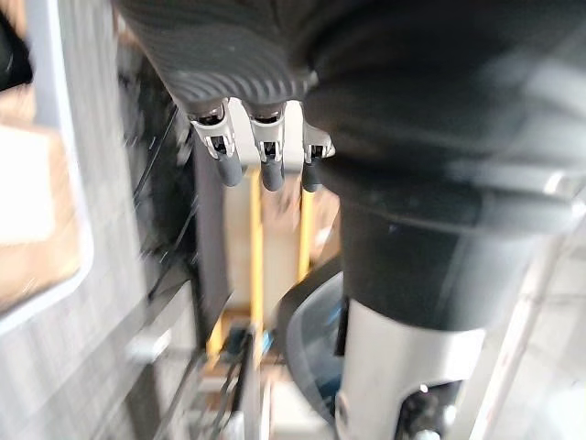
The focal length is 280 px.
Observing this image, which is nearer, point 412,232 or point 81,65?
point 412,232

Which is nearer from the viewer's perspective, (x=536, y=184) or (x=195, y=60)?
(x=536, y=184)

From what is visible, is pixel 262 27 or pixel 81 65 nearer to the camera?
pixel 262 27

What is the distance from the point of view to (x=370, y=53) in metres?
0.052

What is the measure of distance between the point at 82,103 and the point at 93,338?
3.063 feet

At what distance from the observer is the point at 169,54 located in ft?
0.256

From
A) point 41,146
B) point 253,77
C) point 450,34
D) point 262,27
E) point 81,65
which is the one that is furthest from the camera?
point 81,65

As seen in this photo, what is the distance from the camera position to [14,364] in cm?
79.4

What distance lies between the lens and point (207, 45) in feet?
0.243

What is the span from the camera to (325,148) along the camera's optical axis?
135mm

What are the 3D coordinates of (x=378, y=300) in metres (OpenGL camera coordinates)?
(0.018, -0.017, -0.065)

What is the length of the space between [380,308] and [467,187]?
1.27 inches

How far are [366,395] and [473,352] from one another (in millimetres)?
30

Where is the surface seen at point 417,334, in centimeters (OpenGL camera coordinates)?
(2.7, -2.4, -6.3)

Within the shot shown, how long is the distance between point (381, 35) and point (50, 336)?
50.80 inches

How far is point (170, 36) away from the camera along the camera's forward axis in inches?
2.81

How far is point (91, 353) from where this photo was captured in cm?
111.9

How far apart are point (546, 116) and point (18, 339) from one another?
1223 mm

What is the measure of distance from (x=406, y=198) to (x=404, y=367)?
41 mm

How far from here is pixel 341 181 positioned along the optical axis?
6.4 cm

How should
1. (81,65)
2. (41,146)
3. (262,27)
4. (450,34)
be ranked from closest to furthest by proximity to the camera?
(450,34)
(262,27)
(41,146)
(81,65)

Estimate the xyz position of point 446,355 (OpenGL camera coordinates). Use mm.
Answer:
(33, -29, -63)

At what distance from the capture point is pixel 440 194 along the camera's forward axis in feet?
0.174
